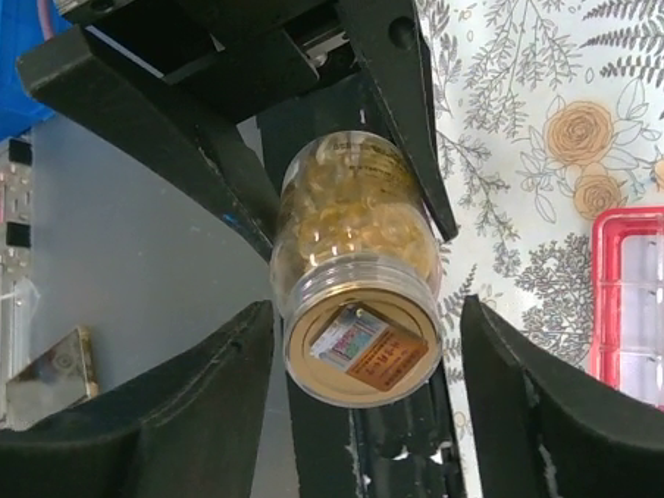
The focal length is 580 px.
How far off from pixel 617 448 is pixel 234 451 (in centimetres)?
7.2

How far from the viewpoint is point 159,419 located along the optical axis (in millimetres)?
76

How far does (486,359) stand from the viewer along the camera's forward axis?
11.9 cm

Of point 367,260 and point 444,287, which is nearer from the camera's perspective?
point 367,260

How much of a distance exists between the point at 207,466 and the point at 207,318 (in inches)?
16.72

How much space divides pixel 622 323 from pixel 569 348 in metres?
0.032

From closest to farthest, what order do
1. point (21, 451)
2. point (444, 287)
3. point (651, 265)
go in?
point (21, 451)
point (651, 265)
point (444, 287)

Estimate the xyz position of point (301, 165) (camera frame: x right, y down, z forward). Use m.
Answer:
(-0.010, -0.029, 0.200)

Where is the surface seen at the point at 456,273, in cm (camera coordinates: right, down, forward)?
(8.0, 1.6, 36.8)

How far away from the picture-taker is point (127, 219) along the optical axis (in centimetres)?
59.8

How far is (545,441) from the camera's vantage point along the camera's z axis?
80 mm

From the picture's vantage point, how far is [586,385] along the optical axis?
0.089m

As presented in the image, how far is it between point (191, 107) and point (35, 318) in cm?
58.7

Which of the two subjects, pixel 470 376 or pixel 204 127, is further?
pixel 204 127

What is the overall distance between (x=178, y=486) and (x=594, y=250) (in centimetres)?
27.7

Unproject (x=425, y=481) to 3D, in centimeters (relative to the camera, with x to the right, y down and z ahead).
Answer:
(6.0, 14.8, 36.5)

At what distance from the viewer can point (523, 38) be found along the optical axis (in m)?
0.360

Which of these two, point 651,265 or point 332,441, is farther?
point 332,441

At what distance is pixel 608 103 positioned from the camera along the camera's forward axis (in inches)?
12.69

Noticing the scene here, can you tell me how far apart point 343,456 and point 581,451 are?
1.171ft

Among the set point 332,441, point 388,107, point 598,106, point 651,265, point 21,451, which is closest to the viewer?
point 21,451

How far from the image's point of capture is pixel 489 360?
11.5cm

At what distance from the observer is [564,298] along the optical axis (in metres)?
0.324
